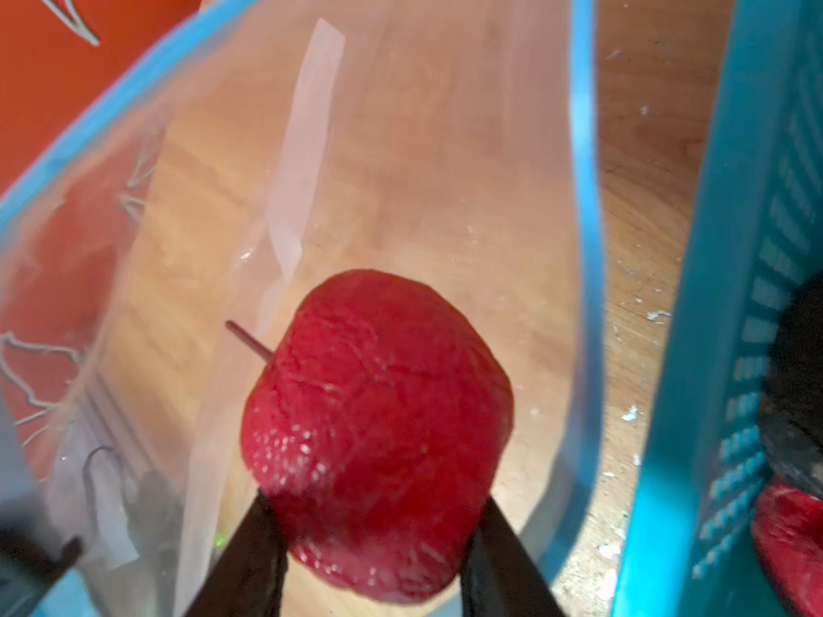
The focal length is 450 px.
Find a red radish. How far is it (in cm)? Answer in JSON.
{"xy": [377, 424], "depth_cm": 7.8}
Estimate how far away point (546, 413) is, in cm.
23.4
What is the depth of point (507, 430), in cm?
8.7
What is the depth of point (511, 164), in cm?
25.9
